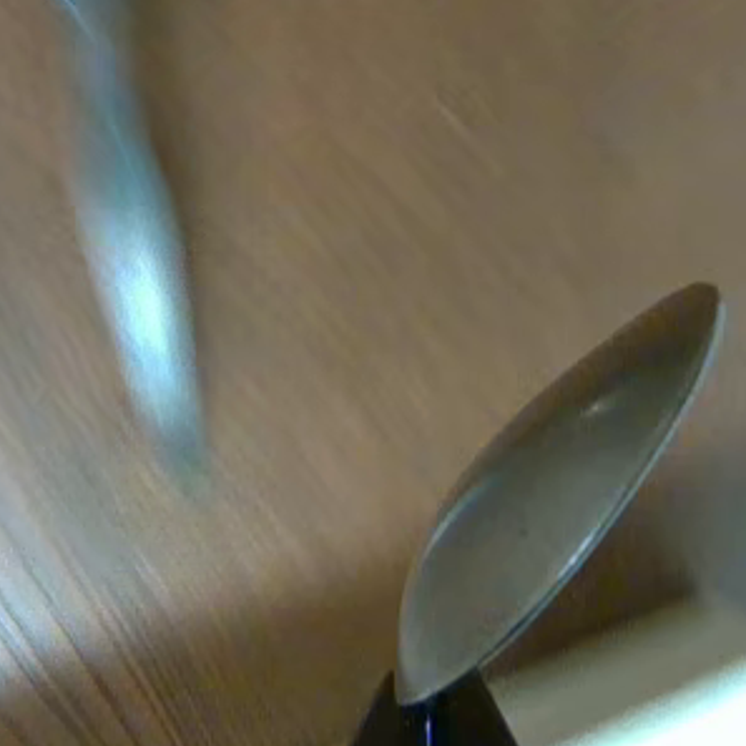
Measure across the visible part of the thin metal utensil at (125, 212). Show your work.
Real size ≈ 1.6 cm
Edges: (79, 222), (170, 203)
Size in the image = √((170 − 79)² + (222 − 203)²) = 93 px
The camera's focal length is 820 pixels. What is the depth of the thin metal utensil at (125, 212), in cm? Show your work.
Distance from the camera = focal length × real size / size in the image = 820 × 1.6 / 93 = 14.1 cm
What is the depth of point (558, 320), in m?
0.195
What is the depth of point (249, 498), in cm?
18.4
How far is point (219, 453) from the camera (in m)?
0.175
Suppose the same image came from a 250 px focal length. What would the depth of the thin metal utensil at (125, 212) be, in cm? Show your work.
Distance from the camera = focal length × real size / size in the image = 250 × 1.6 / 93 = 4.3 cm
